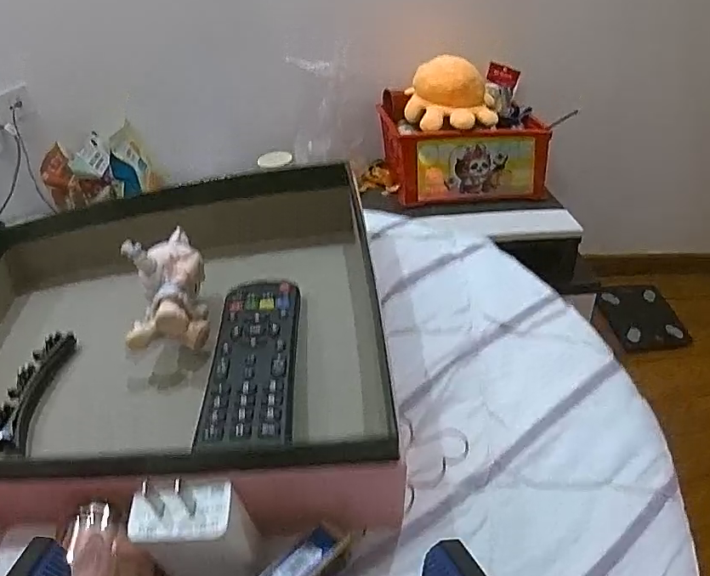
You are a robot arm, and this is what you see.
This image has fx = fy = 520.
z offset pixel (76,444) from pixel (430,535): 42 millimetres
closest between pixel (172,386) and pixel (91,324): Pixel (172,386)
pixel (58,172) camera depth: 1027 millimetres
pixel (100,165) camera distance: 1037 millimetres
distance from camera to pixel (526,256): 1046 millimetres
